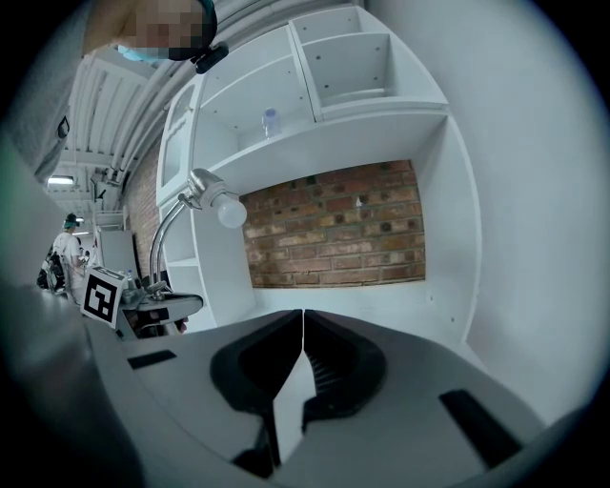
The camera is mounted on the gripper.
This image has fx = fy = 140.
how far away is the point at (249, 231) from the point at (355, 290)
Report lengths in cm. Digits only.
53.6
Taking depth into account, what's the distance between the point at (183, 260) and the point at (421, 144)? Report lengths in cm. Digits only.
94.2
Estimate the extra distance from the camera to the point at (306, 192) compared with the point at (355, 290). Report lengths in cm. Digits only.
8.2
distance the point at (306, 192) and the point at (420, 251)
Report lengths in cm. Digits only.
50.5
